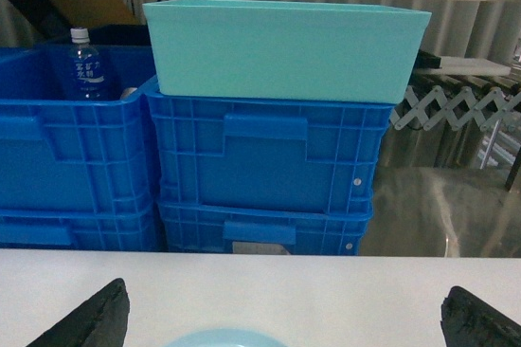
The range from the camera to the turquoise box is 43 cm.
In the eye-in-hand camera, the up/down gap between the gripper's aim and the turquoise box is 1 cm up.
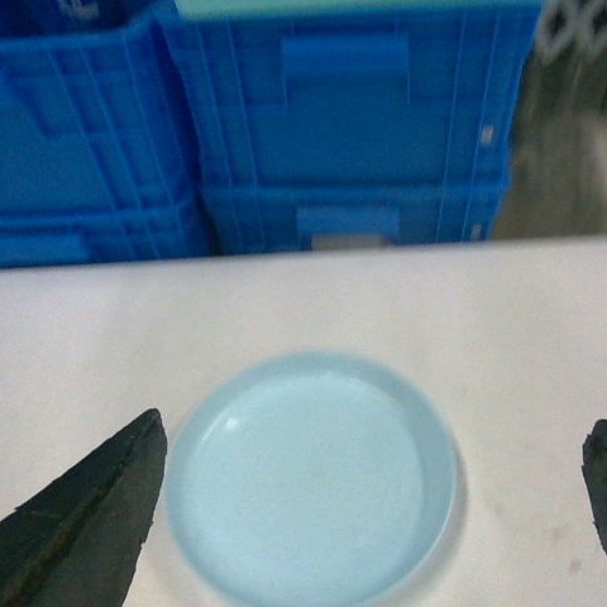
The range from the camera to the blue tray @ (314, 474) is 34 cm.
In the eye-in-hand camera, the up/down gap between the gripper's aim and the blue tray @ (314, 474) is 19 cm down.
